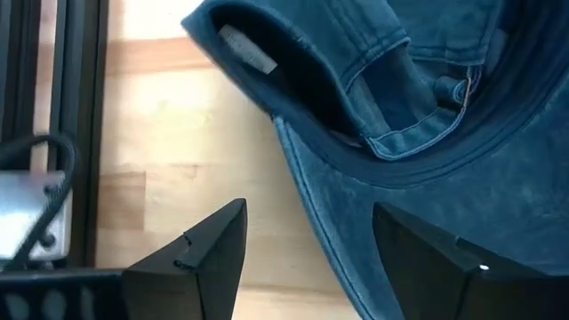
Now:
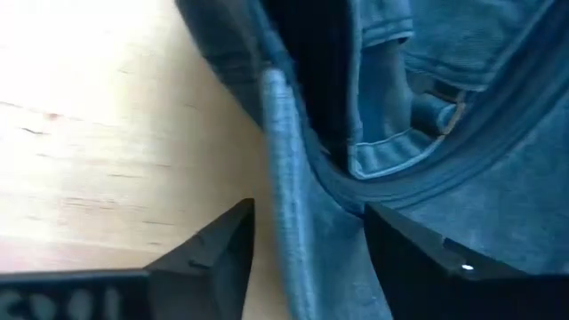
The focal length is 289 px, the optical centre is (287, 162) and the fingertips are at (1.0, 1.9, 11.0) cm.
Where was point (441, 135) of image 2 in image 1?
[462, 108]
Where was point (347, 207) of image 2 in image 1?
[375, 184]
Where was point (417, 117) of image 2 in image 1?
[440, 98]
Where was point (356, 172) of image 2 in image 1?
[384, 155]
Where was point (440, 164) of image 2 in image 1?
[474, 132]
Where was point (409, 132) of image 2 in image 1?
[437, 112]
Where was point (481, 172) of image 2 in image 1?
[518, 129]
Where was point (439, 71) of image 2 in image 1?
[447, 55]
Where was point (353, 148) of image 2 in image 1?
[368, 140]
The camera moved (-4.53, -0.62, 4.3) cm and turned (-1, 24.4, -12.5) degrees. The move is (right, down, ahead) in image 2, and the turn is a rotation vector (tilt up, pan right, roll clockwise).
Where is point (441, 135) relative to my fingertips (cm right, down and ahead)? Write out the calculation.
Same point in image 1: (462, 108)
Lens distortion: small
With the camera's turn undone = (462, 108) rotated by (1, -24.4, 12.5) degrees = (329, 132)
Disparity in x = 329 - 441 = -112 px
Pixels from centre = 329 - 287 = 42 px
Depth = (focal length * move right - pixels from centre * move ahead) / disparity = (289 * (-4.53) - 42 * 4.3) / (-112) = (-1309.17 - 180.6) / (-112) = -1489.77 / (-112) = 13.3 cm
Right of the camera = (x - centre x) * depth / focal length = (441 - 287) * 13.3 / 289 = 7.1 cm
Down from the camera = (y - centre y) * depth / focal length = (135 - 162) * 13.3 / 289 = -1.2 cm
Offset = (right, down, depth) - fingertips = (7.1, -1.2, 13.3) - (1.0, 1.9, 11.0) = (6.1, -3.1, 2.3) cm
Between the fingers? no
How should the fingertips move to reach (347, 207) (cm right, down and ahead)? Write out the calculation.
Same point in image 1: (375, 184)
Lens distortion: small
With the camera's turn undone = (375, 184) rotated by (1, -24.4, 12.5) degrees = (244, 183)
Disparity in x = 244 - 347 = -103 px
Pixels from centre = 244 - 287 = -43 px
Depth = (focal length * move right - pixels from centre * move ahead) / disparity = (289 * (-4.53) - (-43) * 4.3) / (-103) = (-1309.17 - (-184.9)) / (-103) = -1124.27 / (-103) = 10.9 cm
Right of the camera = (x - centre x) * depth / focal length = (347 - 287) * 10.9 / 289 = 2.3 cm
Down from the camera = (y - centre y) * depth / focal length = (207 - 162) * 10.9 / 289 = 1.7 cm
Offset = (right, down, depth) - fingertips = (2.3, 1.7, 10.9) - (1.0, 1.9, 11.0) = (1.3, -0.2, -0.1) cm
Between the fingers? yes
